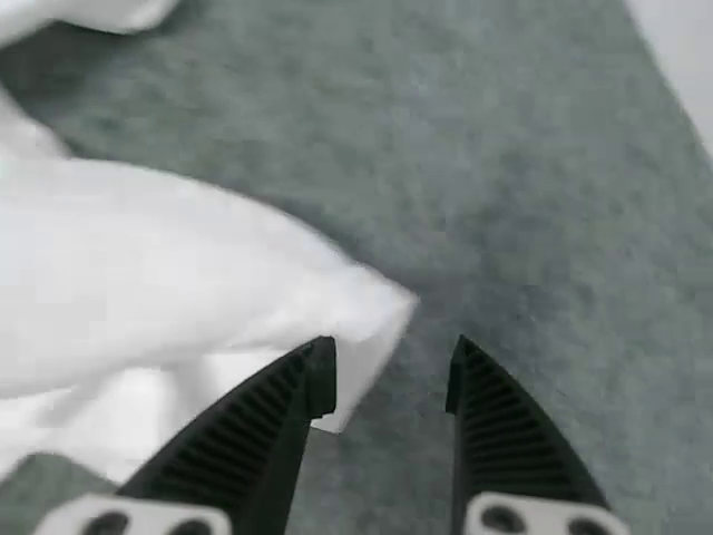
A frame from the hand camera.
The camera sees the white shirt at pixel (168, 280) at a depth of 0.15 m.
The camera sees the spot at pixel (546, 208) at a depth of 0.21 m.
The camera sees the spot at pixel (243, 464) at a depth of 0.09 m.
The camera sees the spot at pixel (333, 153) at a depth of 0.17 m.
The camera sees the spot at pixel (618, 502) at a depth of 0.22 m.
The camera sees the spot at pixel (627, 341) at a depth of 0.22 m.
